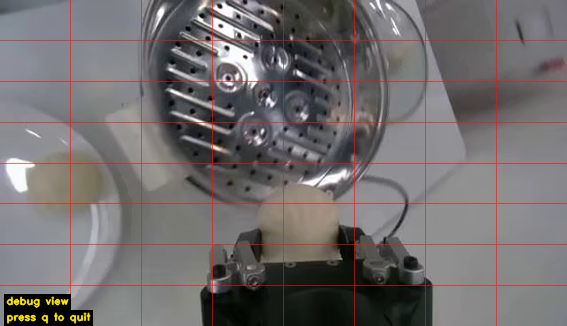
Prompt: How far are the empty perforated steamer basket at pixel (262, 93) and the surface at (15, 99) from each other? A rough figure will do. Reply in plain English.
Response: I get 327 mm.

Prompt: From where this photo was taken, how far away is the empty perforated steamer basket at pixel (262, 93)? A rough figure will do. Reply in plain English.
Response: Maybe 384 mm.

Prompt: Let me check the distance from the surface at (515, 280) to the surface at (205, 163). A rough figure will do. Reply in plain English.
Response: That's roughly 444 mm.

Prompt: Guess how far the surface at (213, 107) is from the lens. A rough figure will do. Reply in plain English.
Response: The depth is 356 mm.

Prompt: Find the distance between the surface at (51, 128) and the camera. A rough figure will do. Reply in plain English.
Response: The depth is 384 mm.

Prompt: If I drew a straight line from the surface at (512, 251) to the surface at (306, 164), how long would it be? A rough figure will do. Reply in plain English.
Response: 346 mm or so.

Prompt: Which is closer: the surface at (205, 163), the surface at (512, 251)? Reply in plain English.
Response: The surface at (205, 163) is nearer.

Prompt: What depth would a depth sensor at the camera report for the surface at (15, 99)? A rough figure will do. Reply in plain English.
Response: That's 382 mm.

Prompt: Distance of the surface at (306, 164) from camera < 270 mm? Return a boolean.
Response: False

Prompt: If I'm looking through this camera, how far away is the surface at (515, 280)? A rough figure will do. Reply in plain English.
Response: 396 mm or so.

